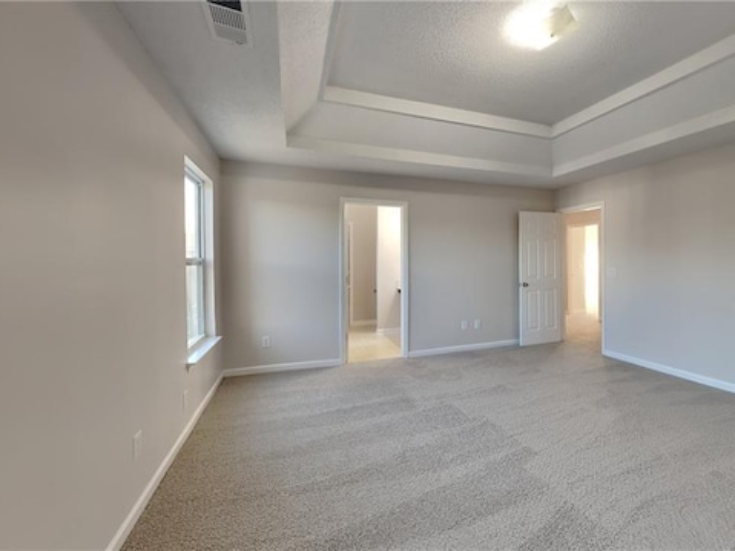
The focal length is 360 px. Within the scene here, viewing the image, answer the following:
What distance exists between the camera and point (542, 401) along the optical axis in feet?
9.78

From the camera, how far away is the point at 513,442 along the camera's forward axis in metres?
2.34

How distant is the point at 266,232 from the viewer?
162 inches

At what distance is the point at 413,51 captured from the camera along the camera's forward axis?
2542 mm

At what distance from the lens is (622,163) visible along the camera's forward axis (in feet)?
12.0

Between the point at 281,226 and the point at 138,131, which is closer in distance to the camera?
the point at 138,131

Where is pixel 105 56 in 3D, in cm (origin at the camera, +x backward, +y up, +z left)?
(-164, 89, 104)

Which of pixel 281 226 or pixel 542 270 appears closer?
pixel 281 226

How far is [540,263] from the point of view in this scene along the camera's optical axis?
16.6ft

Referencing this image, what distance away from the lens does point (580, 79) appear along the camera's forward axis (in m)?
2.75

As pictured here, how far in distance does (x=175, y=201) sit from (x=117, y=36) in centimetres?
94

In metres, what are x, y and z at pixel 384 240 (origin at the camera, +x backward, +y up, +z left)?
(-6.10, 0.59, -0.34)

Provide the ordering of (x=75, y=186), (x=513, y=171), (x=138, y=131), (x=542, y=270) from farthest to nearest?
(x=542, y=270) > (x=513, y=171) > (x=138, y=131) > (x=75, y=186)

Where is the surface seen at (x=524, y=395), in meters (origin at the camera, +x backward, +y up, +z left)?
(-3.14, -1.09, -1.44)

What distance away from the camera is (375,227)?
7.06 metres

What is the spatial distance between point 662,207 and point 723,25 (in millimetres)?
2032

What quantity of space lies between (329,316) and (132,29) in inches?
119

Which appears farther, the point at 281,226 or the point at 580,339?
the point at 580,339

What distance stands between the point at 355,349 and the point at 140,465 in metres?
3.38

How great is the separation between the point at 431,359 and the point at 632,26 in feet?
11.9

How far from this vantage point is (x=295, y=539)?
1676mm

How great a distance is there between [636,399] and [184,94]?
4.15m

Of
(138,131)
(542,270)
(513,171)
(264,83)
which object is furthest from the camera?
(542,270)
